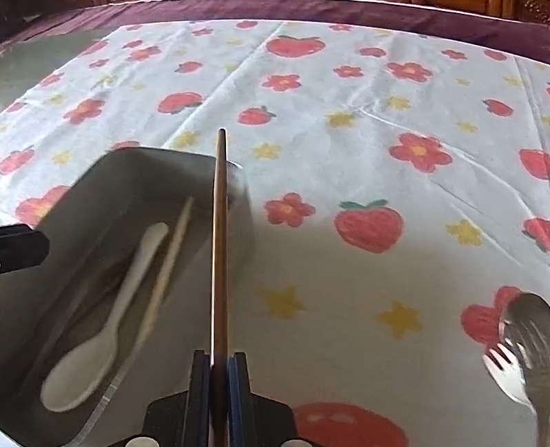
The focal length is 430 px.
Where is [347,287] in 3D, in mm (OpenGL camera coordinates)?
(46, -39, -264)

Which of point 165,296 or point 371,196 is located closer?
point 165,296

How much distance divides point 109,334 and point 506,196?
0.315 m

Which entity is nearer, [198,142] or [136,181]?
[136,181]

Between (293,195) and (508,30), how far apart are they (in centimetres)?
94.5

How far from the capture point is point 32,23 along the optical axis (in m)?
1.421

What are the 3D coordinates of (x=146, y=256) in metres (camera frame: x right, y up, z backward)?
(-0.087, -0.022, -0.280)

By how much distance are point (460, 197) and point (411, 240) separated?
68 millimetres

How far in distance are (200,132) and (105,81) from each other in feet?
0.762

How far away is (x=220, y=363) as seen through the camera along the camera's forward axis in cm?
11.5

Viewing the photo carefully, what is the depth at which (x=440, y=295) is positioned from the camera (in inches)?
9.99

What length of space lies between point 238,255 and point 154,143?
0.189 metres

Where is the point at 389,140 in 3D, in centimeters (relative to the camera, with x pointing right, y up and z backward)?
(10.5, 7.6, -37.4)

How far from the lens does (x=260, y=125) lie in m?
0.405

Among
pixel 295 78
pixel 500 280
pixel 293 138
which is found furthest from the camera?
pixel 295 78

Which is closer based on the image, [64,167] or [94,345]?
[94,345]

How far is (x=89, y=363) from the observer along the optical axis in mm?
216

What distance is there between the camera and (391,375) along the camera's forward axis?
0.219 metres

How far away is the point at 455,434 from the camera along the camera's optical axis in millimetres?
190

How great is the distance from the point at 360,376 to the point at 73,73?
602 mm

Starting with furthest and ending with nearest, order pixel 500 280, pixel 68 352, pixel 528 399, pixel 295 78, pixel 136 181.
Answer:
pixel 295 78, pixel 136 181, pixel 500 280, pixel 68 352, pixel 528 399

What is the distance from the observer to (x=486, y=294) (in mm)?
250

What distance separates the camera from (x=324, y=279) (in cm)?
27.0
